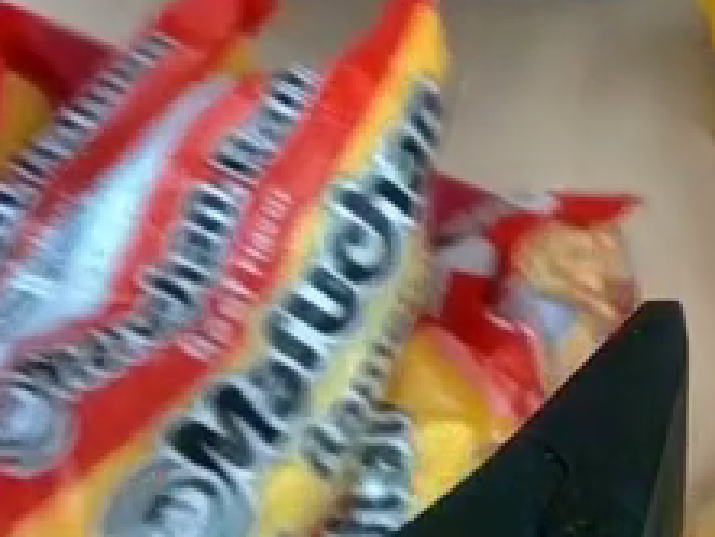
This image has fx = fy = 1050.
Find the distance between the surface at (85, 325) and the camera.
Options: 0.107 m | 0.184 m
0.184 m
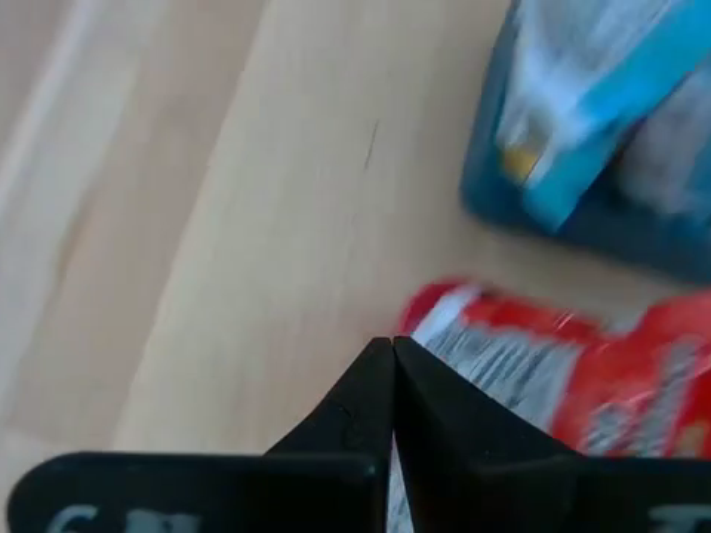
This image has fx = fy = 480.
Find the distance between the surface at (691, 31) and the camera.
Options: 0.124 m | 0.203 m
0.124 m
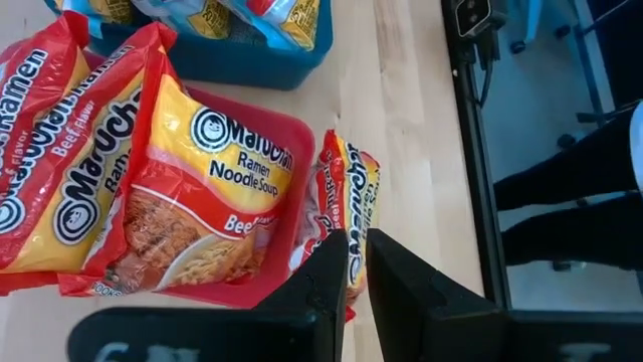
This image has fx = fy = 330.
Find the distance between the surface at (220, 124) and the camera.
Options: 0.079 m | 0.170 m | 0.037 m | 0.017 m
0.170 m
